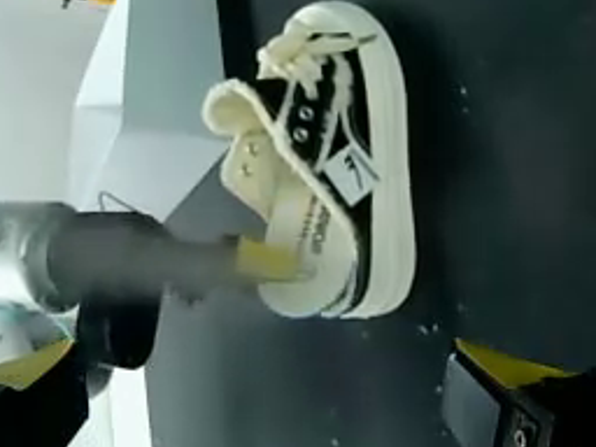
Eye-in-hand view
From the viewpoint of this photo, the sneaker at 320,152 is 0.320 m away.
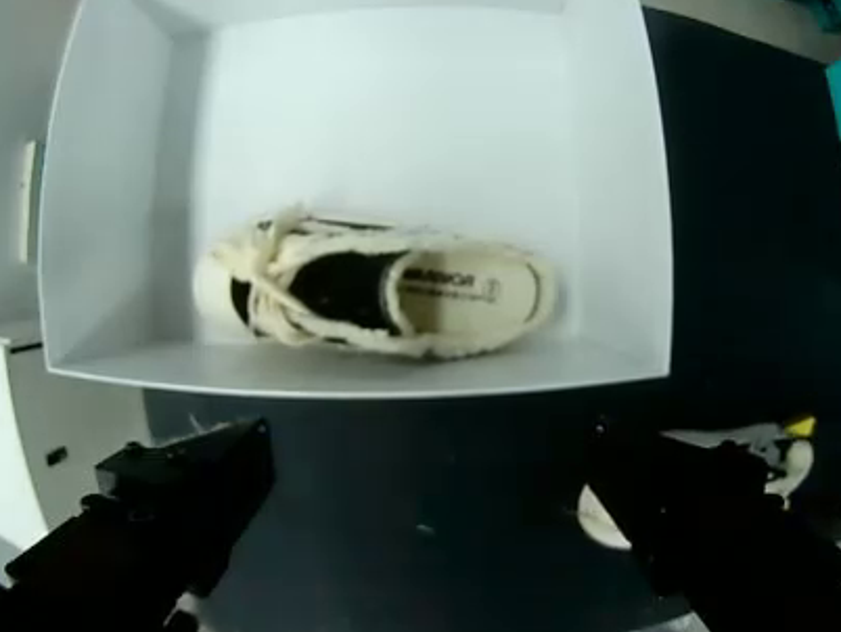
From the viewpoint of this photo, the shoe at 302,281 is 0.283 m away.
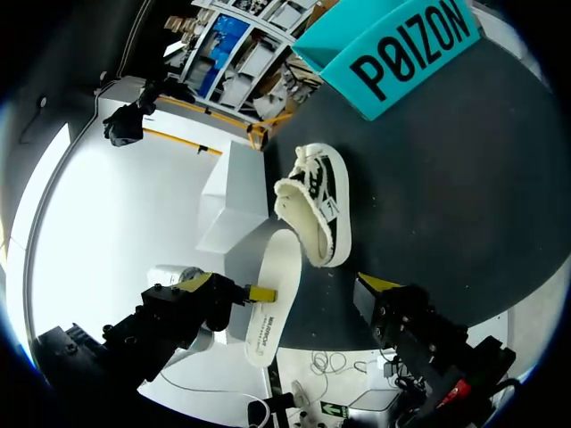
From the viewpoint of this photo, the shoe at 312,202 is 0.287 m away.
